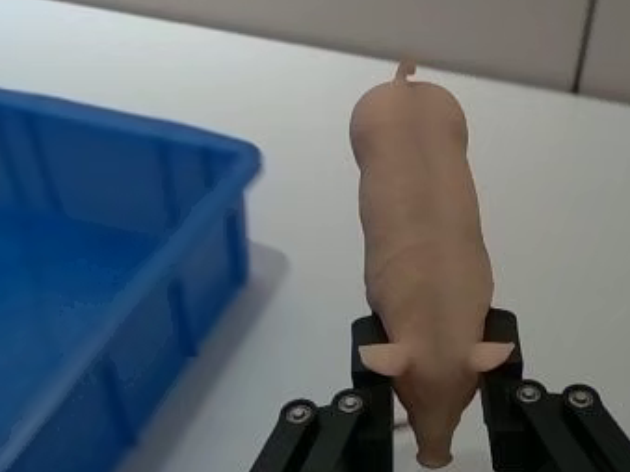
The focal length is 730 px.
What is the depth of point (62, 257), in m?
0.37
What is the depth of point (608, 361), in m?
0.34
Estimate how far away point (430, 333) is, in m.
0.16
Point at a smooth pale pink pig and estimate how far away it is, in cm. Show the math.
Pixel: (420, 240)
Opposite edges: (364, 277), (488, 253)
Apparent span = sqrt((488 - 364)^2 + (277 - 253)^2) = 126 px
Real span: about 2.9 cm
Depth = focal length * real span / apparent span = 730 * 2.9 / 126 = 16.8 cm
